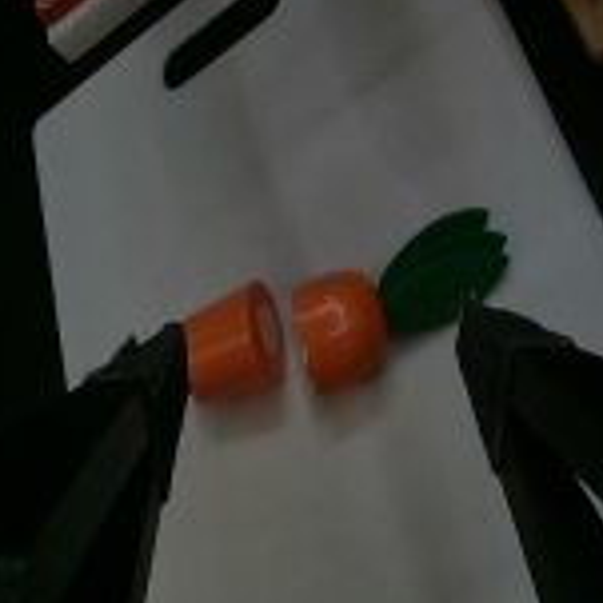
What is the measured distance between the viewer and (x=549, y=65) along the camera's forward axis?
29.3 centimetres

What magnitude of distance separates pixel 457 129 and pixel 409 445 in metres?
0.114

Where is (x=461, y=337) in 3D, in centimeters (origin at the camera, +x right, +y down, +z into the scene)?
(3.6, 0.6, 14.4)

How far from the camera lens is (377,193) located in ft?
1.009

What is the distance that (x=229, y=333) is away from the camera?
0.923 ft

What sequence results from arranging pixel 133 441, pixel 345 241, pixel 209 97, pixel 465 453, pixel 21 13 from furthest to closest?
pixel 21 13, pixel 209 97, pixel 345 241, pixel 465 453, pixel 133 441

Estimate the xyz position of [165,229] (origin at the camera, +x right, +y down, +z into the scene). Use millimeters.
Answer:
(-77, -31, 356)

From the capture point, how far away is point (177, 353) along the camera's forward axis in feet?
0.444

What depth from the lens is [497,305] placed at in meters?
0.276

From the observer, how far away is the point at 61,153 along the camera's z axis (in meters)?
0.402

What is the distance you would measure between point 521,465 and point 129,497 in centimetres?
7.4

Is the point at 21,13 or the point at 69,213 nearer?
the point at 69,213

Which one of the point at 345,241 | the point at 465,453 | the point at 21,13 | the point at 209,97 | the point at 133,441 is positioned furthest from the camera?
the point at 21,13

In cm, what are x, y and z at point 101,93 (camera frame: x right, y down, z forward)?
(-12.8, -10.0, 39.8)

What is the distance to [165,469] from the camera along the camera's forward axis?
128 mm

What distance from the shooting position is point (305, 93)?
336 mm

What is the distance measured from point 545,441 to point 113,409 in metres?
0.073

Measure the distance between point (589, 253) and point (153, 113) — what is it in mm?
249

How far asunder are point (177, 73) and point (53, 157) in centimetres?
9.7

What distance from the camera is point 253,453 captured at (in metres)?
0.306

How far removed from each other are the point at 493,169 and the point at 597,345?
7.4 centimetres

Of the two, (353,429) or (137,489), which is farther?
(353,429)

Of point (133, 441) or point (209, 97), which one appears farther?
point (209, 97)
